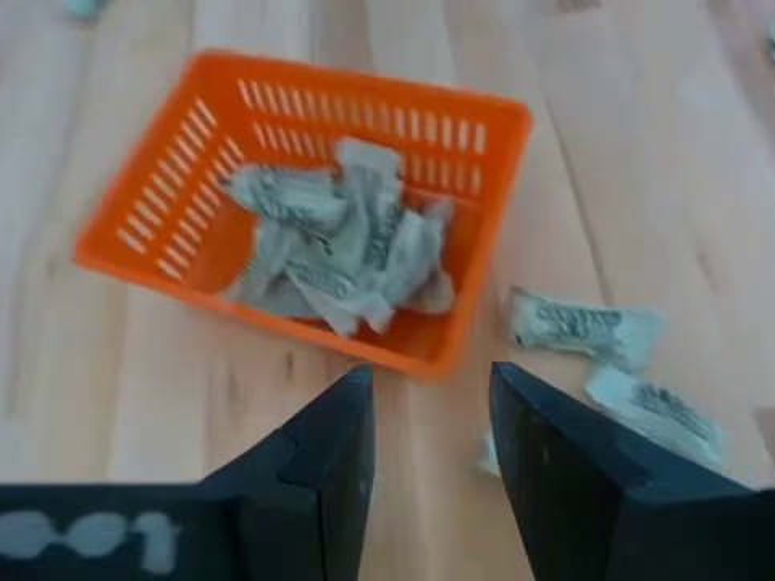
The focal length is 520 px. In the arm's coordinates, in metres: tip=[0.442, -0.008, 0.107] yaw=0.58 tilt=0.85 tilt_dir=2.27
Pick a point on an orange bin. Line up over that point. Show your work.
Orange bin: at (254, 110)
Where the gripper would land: (453, 474)
Offset right in the image ~ -0.085 m
Offset up in the image ~ 0.162 m
Image right, in the arm's axes = (cos(yaw), sin(yaw)) = (cos(0.58), sin(0.58)) = (0.836, 0.548)
Image up, in the arm's axes = (-sin(yaw), cos(yaw)) = (-0.548, 0.836)
Move = offset right * image right + offset up * image up = -0.085 * (0.836, 0.548) + 0.162 * (-0.548, 0.836) = (-0.160, 0.089) m
New position = tip + move = (0.442, -0.008) + (-0.160, 0.089) = (0.282, 0.081) m
Distance to move = sqrt((-0.160)**2 + 0.089**2) = 0.183 m
Lined up to begin with (within 0.02 m)? 0.183 >= 0.02, so no
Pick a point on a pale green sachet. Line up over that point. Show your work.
Pale green sachet: at (559, 325)
Where the gripper would land: (453, 474)
Offset right in the image ~ 0.046 m
Offset up in the image ~ 0.055 m
Image right, in the arm's axes = (cos(yaw), sin(yaw)) = (cos(0.58), sin(0.58)) = (0.836, 0.548)
Image up, in the arm's axes = (-sin(yaw), cos(yaw)) = (-0.548, 0.836)
Move = offset right * image right + offset up * image up = 0.046 * (0.836, 0.548) + 0.055 * (-0.548, 0.836) = (0.008, 0.071) m
New position = tip + move = (0.442, -0.008) + (0.008, 0.071) = (0.450, 0.063) m
Distance to move = sqrt(0.008**2 + 0.071**2) = 0.071 m
Lined up to begin with (within 0.02 m)? 0.071 >= 0.02, so no
